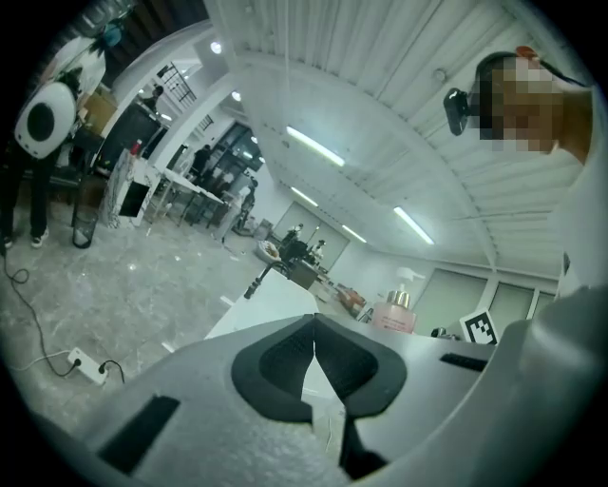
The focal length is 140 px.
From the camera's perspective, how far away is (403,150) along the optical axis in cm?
159.7

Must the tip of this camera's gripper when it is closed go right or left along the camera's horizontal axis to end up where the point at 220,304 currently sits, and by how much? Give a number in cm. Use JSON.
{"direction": "left", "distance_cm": 97.0}

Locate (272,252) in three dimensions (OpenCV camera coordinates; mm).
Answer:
(-1054, 258, 4164)

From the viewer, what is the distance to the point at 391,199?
2734 mm

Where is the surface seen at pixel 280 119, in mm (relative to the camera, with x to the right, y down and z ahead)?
(-567, -2593, 2423)

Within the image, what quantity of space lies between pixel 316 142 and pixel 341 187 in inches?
68.78

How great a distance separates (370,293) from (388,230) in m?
2.271

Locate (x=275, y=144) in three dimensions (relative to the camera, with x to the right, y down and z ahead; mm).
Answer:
(-919, -2786, 3502)

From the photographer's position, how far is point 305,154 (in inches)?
127.13

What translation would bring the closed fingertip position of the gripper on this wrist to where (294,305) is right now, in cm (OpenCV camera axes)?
(-15.5, 65.1, 144.6)

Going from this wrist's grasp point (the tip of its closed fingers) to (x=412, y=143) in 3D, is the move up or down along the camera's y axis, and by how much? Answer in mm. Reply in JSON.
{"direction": "up", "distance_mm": 1318}

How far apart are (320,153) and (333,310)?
4.053m

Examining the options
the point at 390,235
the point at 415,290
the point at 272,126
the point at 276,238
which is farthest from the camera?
the point at 276,238

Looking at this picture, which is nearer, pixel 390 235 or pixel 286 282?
pixel 286 282

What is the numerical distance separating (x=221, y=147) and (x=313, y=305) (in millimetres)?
9304

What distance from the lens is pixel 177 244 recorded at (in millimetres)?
1683

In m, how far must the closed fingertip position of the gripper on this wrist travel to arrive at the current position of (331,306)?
4.384

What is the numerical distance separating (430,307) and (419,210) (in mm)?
2438

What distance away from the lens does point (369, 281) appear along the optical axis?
513.0 cm

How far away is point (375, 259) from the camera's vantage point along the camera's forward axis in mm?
5463

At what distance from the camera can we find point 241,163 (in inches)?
252.47

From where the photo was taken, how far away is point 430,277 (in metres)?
3.211

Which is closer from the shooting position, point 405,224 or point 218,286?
point 218,286

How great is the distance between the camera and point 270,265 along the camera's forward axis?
47.17 inches

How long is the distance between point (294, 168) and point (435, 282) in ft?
17.432

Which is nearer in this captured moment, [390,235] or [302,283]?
[302,283]

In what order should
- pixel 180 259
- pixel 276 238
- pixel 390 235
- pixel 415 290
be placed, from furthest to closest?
1. pixel 276 238
2. pixel 390 235
3. pixel 415 290
4. pixel 180 259
